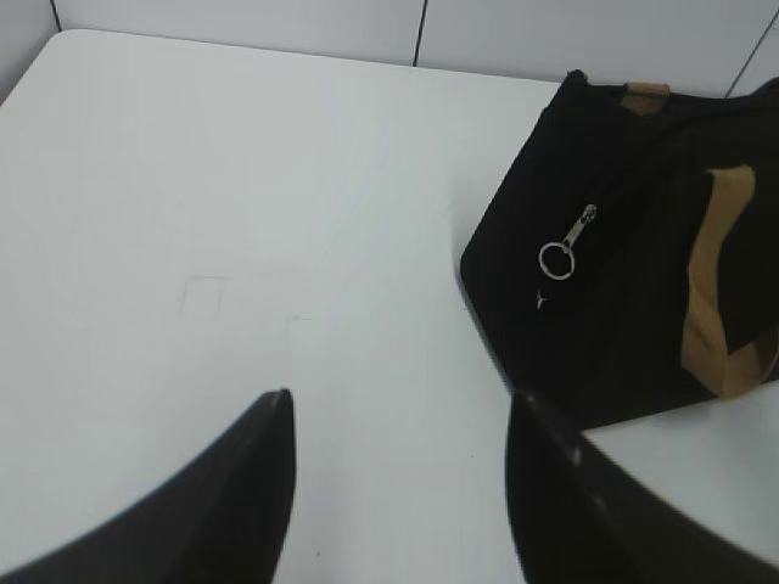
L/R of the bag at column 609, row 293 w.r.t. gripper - Right.
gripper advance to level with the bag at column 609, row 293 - 20.1 centimetres.
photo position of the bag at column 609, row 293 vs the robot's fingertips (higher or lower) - Higher.
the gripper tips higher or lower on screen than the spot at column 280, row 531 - Higher.
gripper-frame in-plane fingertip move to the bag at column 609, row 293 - 11.4 centimetres right; 5.1 centimetres down.
